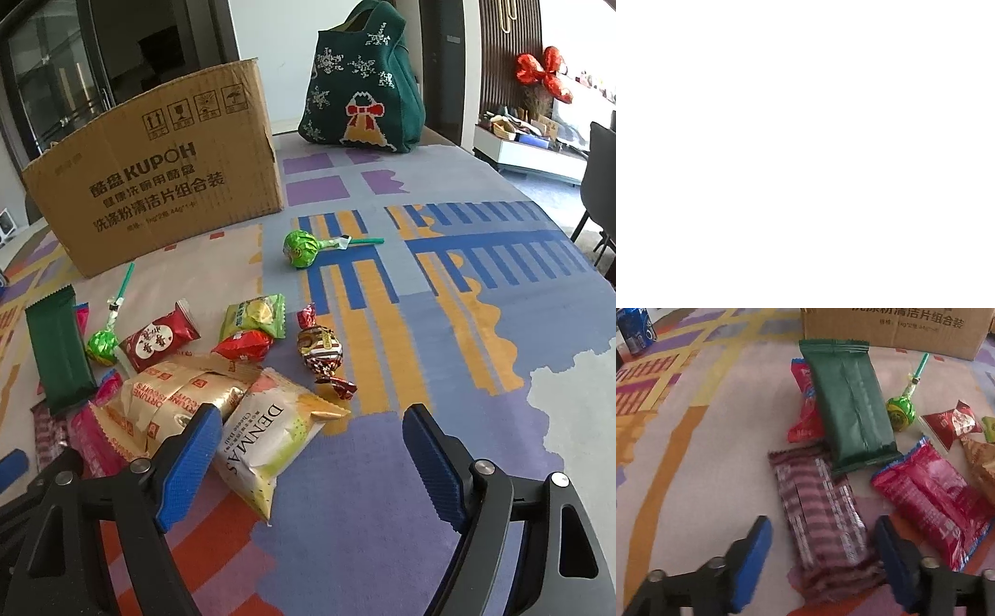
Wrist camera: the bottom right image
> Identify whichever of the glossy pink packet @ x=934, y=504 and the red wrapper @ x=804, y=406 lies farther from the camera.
the red wrapper
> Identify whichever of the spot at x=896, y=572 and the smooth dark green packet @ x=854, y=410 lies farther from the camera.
the smooth dark green packet @ x=854, y=410
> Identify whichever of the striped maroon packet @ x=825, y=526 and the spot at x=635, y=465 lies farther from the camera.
the spot at x=635, y=465
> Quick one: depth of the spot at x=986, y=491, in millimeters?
Close to 99 mm.
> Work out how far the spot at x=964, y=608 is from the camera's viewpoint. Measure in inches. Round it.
It's 3 in away.
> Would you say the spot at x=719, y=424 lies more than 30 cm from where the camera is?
No.
